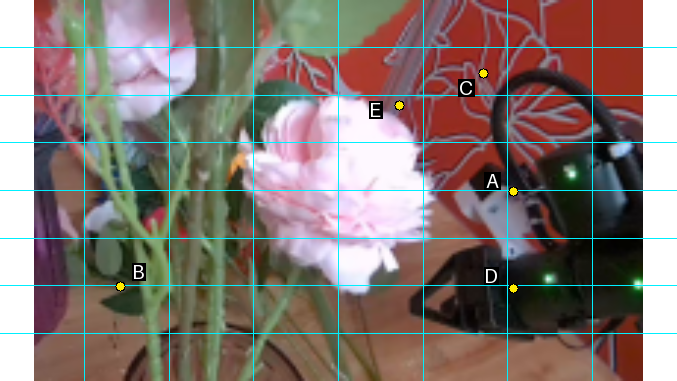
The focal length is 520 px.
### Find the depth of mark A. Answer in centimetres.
Measured from the camera, mark A is 51.0 centimetres away.

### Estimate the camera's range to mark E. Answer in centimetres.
Mark E has a depth from the camera of 105.6 centimetres.

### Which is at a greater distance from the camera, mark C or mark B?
For mark C versus mark B, the deeper object is mark C.

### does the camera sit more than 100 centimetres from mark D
no

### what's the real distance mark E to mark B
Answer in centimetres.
The real-world distance between mark E and mark B is approximately 67.7 centimetres.

